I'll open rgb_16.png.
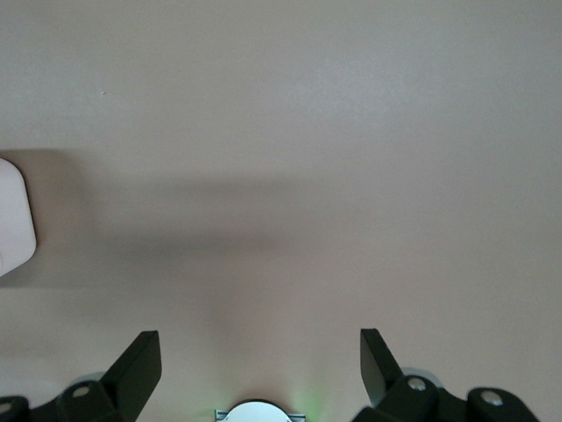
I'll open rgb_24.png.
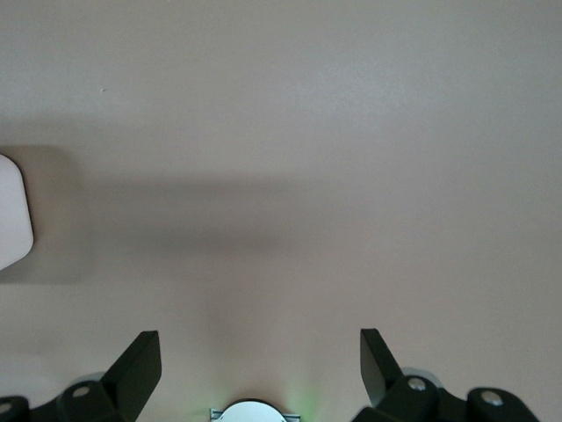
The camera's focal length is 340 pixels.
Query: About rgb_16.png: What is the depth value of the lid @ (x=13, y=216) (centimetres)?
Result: 55.4
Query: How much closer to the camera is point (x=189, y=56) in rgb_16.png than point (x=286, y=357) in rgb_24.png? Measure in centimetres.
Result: 12.1
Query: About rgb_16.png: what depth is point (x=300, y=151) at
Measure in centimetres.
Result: 56.3
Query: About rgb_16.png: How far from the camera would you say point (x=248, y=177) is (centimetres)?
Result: 57.8
